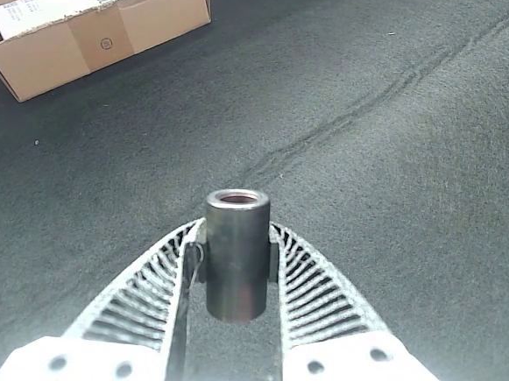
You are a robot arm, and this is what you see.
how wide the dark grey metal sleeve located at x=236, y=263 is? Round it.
2 cm.

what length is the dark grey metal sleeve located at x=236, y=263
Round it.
4 cm.

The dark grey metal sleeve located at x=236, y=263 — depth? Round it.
12 cm.

